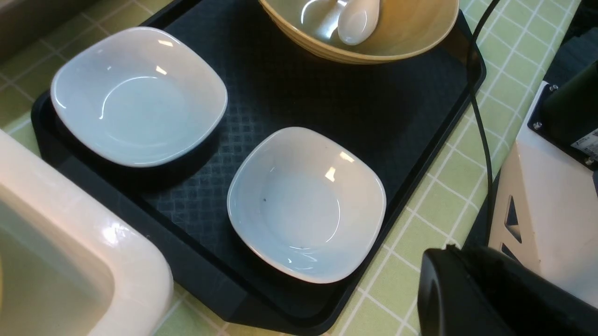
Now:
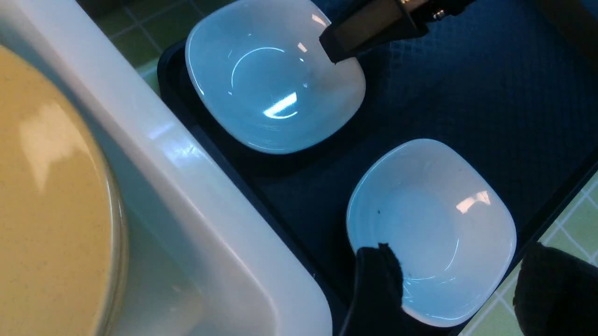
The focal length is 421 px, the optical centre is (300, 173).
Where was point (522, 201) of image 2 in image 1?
[394, 164]
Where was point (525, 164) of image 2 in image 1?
[391, 132]
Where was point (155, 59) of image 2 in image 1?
[29, 110]
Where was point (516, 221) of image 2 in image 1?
[392, 181]
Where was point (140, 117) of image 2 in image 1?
out of view
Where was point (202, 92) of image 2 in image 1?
[72, 127]
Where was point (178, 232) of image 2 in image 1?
[46, 242]
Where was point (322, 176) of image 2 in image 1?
[206, 179]
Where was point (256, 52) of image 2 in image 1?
[124, 85]
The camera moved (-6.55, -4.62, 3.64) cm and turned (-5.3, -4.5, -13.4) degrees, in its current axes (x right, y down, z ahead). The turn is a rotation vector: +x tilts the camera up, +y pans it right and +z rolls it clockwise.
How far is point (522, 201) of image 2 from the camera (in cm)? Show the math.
Same point in image 1: (394, 164)
Lens distortion: small
Corrected for the turn = (394, 164) rotated by (5.3, 4.5, 13.4) degrees = (434, 151)
Parallax in x = 434 - 522 = -88 px
Pixels from centre = 434 - 300 = 134 px
Depth = (focal length × move right - pixels from centre × move ahead) / parallax = (421 × (-6.55) - 134 × 3.64) / (-88) = (-2757.55 - 487.76) / (-88) = -3245.31 / (-88) = 36.9 cm
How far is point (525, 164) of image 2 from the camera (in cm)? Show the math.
Same point in image 1: (391, 132)
Lens distortion: small
Corrected for the turn = (391, 132) rotated by (5.3, 4.5, 13.4) degrees = (439, 118)
Parallax in x = 439 - 525 = -86 px
Pixels from centre = 439 - 300 = 139 px
Depth = (focal length × move right - pixels from centre × move ahead) / parallax = (421 × (-6.55) - 139 × 3.64) / (-86) = (-2757.55 - 505.96) / (-86) = -3263.51 / (-86) = 37.9 cm
